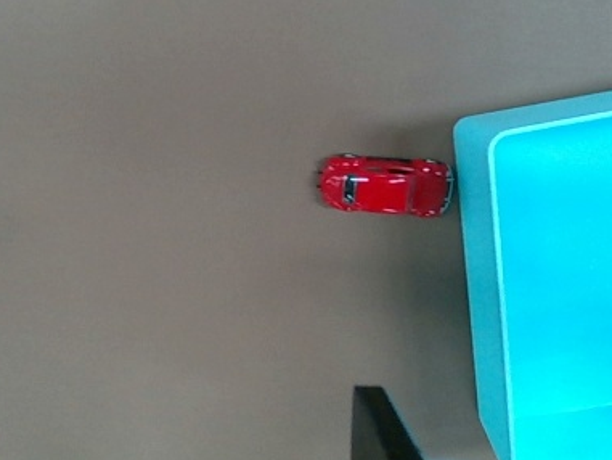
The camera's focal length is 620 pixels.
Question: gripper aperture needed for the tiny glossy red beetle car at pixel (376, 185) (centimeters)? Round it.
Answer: ~4 cm

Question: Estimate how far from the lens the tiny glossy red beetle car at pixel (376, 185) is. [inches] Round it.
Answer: ~20 in

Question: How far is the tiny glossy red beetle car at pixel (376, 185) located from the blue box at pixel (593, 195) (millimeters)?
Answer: ~198 mm

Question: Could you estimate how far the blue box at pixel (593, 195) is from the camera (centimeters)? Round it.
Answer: ~53 cm

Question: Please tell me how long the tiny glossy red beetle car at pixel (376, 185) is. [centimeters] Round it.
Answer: ~11 cm

